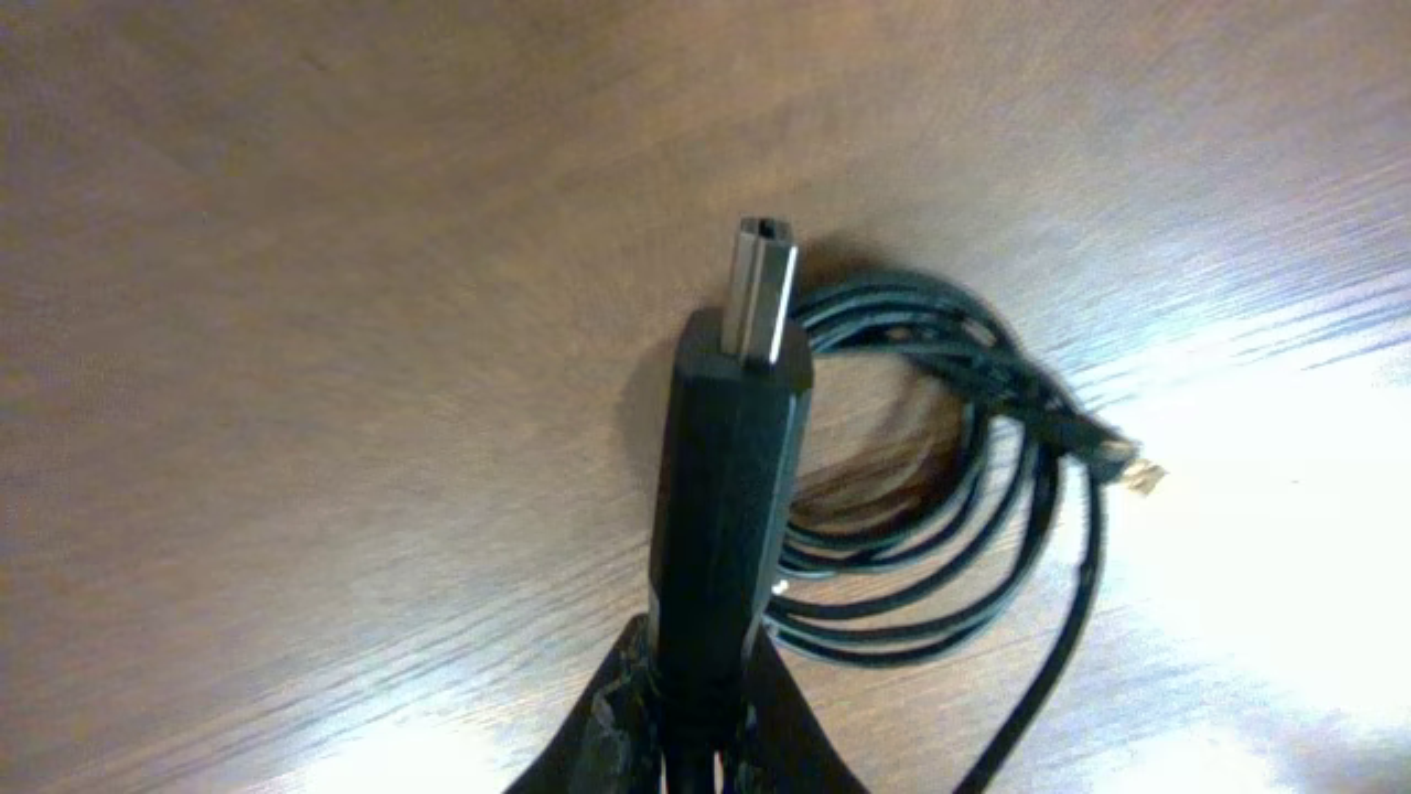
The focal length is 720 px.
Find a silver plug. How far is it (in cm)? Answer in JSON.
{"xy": [766, 252], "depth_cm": 6.5}
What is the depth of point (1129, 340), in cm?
26.4
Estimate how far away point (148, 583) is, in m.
0.28
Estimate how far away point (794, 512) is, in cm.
27.6
